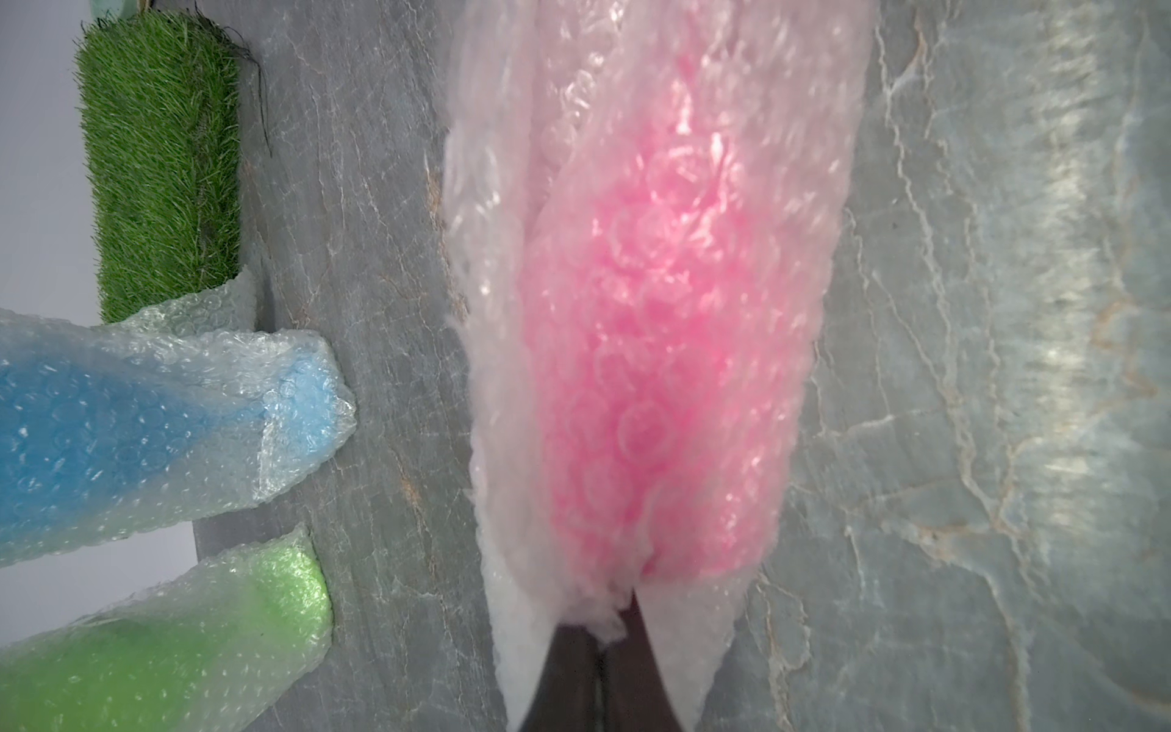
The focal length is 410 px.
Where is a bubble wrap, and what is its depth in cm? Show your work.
Pixel: (156, 430)
Edges: (163, 306), (179, 520)
Apparent size = sqrt((179 - 163)^2 + (520 - 306)^2) = 215 px
Physical size ≈ 11.3 cm
Depth = focal length * physical size / apparent size = 410 * 11.3 / 215 = 21.5 cm
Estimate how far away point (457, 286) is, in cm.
22.2
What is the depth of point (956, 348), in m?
0.126
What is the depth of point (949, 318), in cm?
12.7
